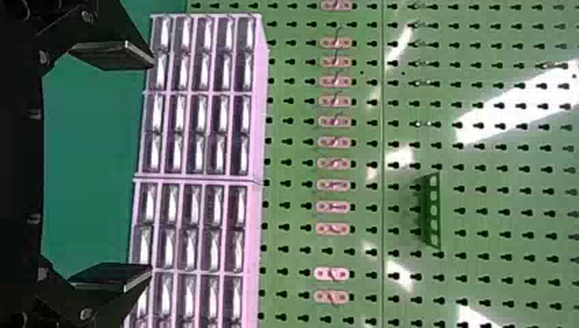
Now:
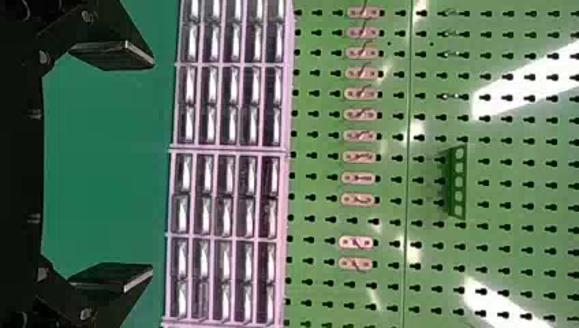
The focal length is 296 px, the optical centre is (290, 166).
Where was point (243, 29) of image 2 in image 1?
[213, 58]
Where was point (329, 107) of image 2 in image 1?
[303, 134]
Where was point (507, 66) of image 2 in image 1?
[477, 94]
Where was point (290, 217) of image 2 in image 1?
[263, 248]
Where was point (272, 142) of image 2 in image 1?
[239, 171]
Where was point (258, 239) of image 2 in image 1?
[224, 273]
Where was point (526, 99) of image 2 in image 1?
[497, 126]
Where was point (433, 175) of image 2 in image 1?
[408, 203]
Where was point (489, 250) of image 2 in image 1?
[469, 281]
